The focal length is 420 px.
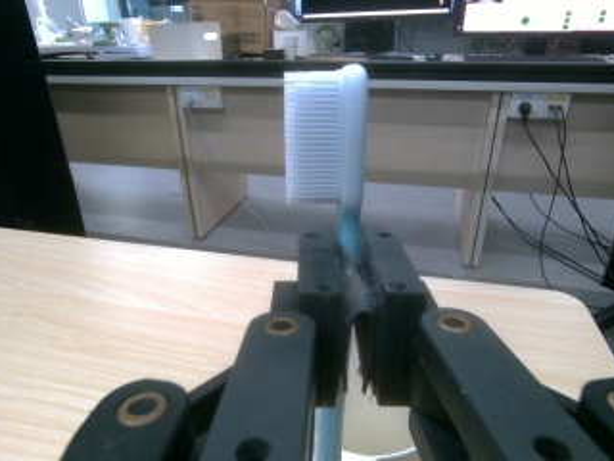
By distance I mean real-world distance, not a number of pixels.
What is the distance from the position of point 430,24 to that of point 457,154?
0.674 meters

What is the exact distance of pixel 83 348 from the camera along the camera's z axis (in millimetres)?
355

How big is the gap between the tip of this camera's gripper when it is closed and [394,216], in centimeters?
200.6

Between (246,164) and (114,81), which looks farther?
(246,164)

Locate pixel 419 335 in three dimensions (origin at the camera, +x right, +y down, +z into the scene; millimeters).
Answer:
(19, 18, 72)

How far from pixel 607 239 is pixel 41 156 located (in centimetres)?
190.0

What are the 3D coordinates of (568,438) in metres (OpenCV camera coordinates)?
(0.030, 0.024, 0.047)

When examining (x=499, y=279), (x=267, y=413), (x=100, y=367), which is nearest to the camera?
(x=267, y=413)

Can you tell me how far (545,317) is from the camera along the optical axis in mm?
380

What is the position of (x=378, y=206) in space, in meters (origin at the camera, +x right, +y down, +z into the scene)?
(0.376, -0.126, 2.183)

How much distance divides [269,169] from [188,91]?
0.419 meters

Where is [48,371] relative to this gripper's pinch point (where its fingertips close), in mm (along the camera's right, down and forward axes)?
(-215, 107, 220)

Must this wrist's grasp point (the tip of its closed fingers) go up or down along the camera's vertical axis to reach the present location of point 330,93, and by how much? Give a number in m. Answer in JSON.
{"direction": "up", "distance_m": 0.036}

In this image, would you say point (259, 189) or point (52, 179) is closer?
point (52, 179)

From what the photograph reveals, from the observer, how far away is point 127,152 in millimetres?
1747

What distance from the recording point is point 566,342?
0.351 meters

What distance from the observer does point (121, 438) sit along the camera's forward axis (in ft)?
0.164

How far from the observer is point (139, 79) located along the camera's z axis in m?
1.173

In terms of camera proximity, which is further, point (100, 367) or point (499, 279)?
point (499, 279)

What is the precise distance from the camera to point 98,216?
213.2 cm

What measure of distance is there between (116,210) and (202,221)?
0.638m

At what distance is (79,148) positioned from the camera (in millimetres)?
1802

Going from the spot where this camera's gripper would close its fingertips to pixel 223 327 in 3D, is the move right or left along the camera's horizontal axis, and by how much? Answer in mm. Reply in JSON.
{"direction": "left", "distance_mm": 84}

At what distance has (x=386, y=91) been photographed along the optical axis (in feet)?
4.694

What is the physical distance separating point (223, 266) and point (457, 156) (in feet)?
3.987

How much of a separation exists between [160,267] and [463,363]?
0.450 m

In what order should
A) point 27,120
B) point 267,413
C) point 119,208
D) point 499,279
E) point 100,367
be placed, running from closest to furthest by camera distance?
point 267,413, point 100,367, point 27,120, point 499,279, point 119,208
